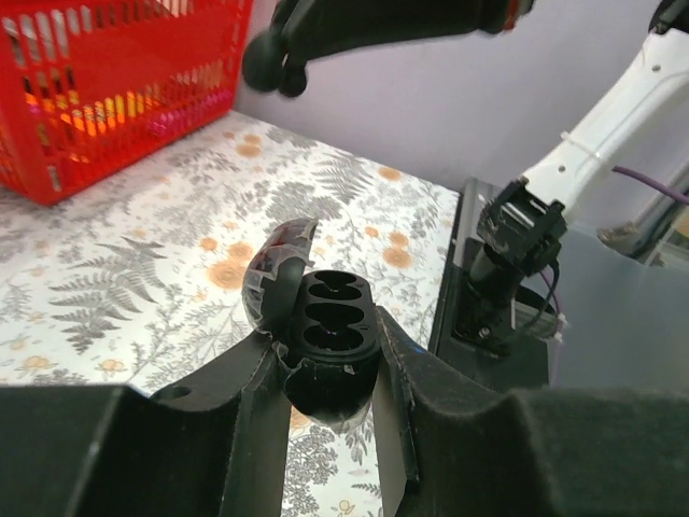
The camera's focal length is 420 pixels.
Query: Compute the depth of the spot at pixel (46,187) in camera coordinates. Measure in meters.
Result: 0.47
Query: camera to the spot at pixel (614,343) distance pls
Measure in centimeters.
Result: 54
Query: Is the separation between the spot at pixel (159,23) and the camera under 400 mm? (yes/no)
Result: No
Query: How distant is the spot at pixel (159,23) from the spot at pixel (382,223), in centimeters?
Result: 38
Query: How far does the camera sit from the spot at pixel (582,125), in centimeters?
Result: 42
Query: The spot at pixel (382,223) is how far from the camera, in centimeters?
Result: 61
